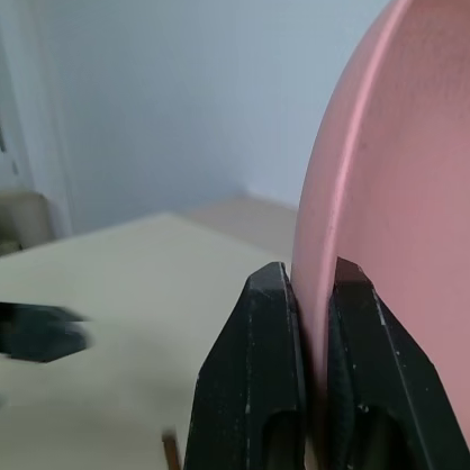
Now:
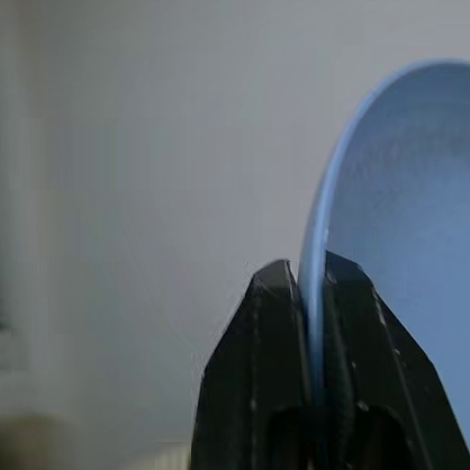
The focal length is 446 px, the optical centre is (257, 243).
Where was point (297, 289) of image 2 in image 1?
on the gripper
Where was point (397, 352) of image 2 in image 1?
on the gripper
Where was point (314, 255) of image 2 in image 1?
moved
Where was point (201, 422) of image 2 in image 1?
on the gripper
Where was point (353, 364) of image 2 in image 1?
on the gripper
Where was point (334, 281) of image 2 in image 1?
on the gripper
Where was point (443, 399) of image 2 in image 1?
on the gripper
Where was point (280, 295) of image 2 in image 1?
on the gripper
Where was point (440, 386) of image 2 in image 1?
on the gripper
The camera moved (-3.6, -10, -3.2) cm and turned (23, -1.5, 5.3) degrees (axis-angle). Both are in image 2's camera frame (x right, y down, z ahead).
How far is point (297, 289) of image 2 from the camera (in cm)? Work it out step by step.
Match in image 1: it moves with the camera, so can't triangulate
Estimated depth ≈ 7.8 cm
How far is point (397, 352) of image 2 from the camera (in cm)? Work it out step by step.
Match in image 1: it moves with the camera, so can't triangulate
Estimated depth ≈ 6.6 cm
